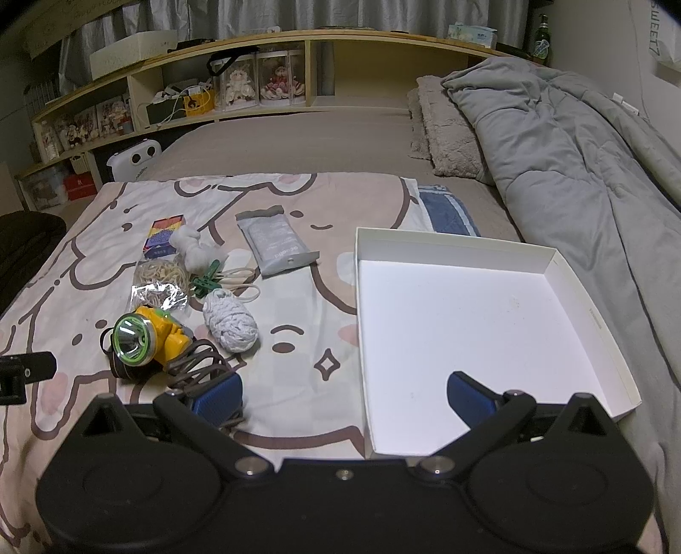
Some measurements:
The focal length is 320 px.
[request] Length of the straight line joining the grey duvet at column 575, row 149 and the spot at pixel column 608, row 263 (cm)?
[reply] 32.5 cm
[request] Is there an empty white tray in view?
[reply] Yes
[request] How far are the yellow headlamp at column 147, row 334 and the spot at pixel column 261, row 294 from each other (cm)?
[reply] 16.1 cm
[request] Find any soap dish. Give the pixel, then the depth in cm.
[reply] Not in the image
